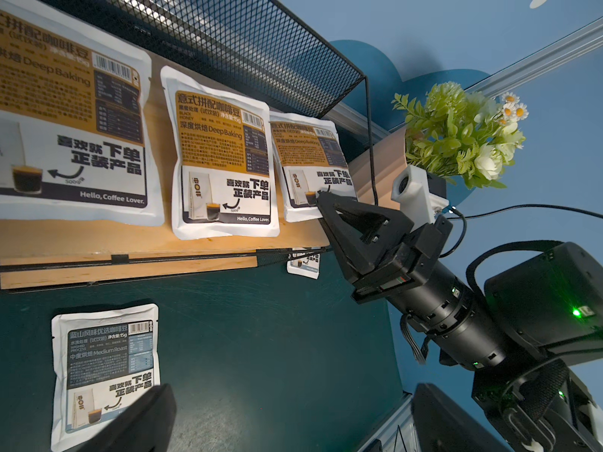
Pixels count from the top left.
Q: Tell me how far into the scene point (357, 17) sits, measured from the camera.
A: approx. 42.8 centimeters
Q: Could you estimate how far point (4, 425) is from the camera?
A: approx. 20.8 centimeters
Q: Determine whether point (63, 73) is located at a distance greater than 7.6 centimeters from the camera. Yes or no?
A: yes
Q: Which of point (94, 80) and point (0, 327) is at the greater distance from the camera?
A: point (0, 327)
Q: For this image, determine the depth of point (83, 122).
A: approx. 15.2 centimeters
